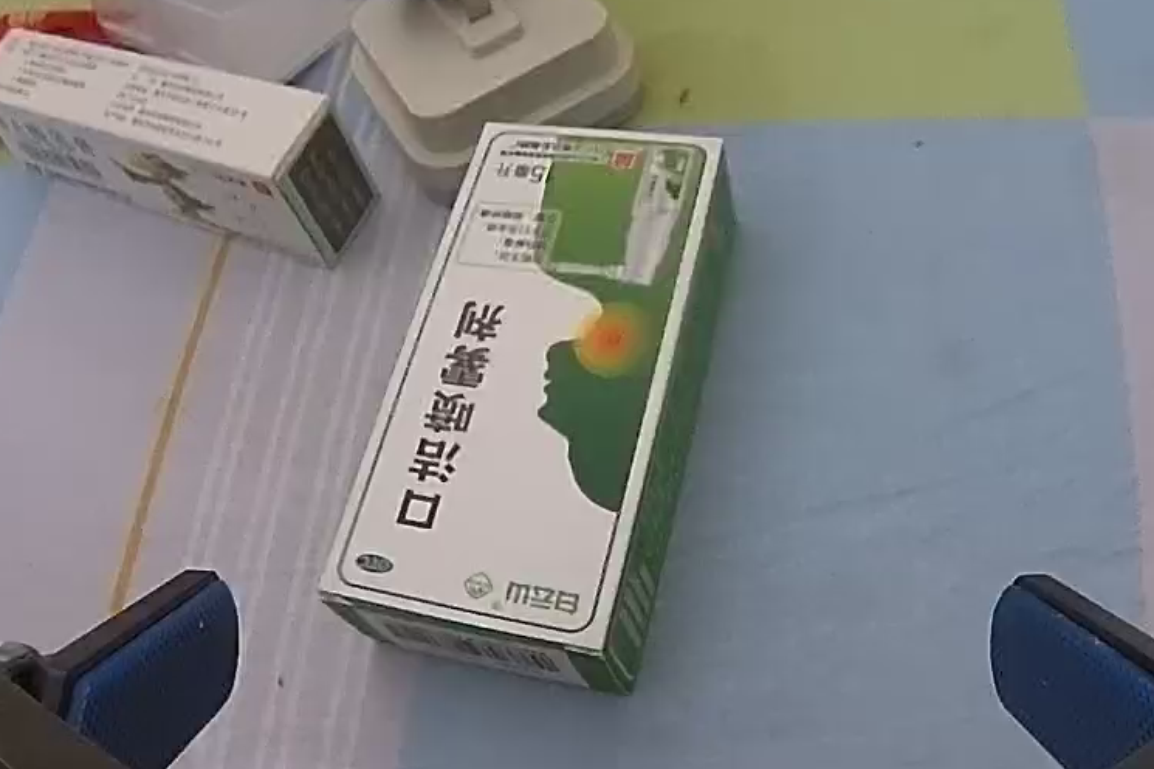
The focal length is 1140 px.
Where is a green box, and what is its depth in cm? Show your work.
Position in the image: (542, 389)
Endpoints: (399, 359), (692, 422)
Span in the image = √((692 - 399)² + (422 - 359)²) = 300 px
True span ≈ 6.2 cm
Distance = focal length × true span / span in the image = 1140 × 6.2 / 300 = 23.6 cm
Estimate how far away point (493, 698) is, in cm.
21.9
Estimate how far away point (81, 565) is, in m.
0.247
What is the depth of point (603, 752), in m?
0.210
